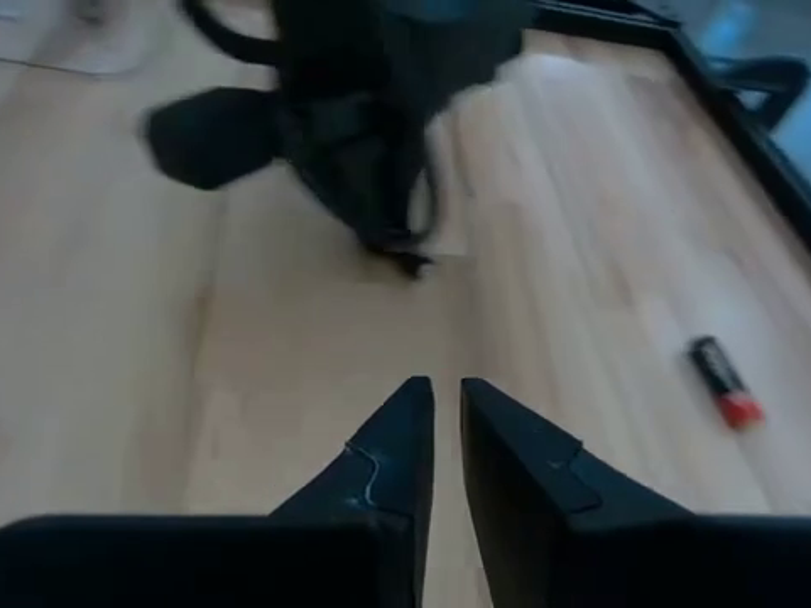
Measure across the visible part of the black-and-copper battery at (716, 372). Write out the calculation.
Actual span ≈ 4.9 cm
Opposite edges: (695, 339), (750, 424)
Span in pixels = √((750 − 695)² + (424 − 339)²) = 101 px
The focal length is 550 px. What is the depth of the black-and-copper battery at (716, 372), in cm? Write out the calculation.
Depth = focal length × actual span ÷ span in pixels = 550 × 4.9 ÷ 101 = 26.7 cm
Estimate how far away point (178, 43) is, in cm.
39.6
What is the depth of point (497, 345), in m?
0.28
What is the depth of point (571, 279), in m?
0.32
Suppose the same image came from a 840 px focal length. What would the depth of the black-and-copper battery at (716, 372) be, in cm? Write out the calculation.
Depth = focal length × actual span ÷ span in pixels = 840 × 4.9 ÷ 101 = 40.8 cm
